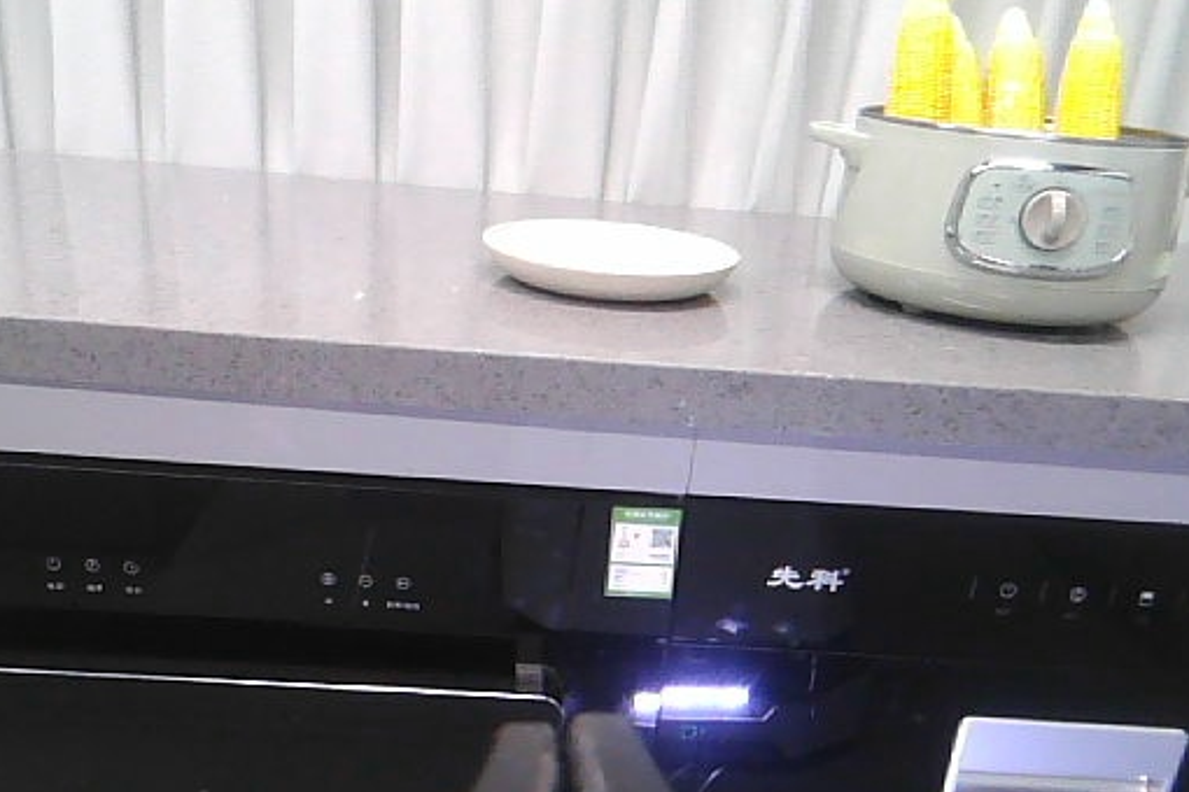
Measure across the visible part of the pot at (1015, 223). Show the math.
Actual size ≈ 12.6 cm
Opposite edges: (1007, 322), (1023, 134)
Size in pixels = √((1023 - 1007)² + (322 - 134)²) = 189 px
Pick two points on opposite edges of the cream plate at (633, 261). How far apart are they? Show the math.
Actual size ≈ 17.3 cm
Opposite edges: (491, 250), (728, 270)
Size in pixels = √((728 - 491)² + (270 - 250)²) = 238 px
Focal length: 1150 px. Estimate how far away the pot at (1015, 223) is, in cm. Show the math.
Distance from the camera = focal length · actual size / size in pixels = 1150 · 12.6 / 189 = 76.7 cm
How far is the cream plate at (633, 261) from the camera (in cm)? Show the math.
Distance from the camera = focal length · actual size / size in pixels = 1150 · 17.3 / 238 = 83.6 cm
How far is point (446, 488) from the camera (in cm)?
73.9
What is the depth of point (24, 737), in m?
0.796
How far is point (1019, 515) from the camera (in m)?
0.752
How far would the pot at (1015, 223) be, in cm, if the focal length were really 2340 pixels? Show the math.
Distance from the camera = focal length · actual size / size in pixels = 2340 · 12.6 / 189 = 156.0 cm
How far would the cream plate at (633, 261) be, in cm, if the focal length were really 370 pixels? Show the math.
Distance from the camera = focal length · actual size / size in pixels = 370 · 17.3 / 238 = 26.9 cm
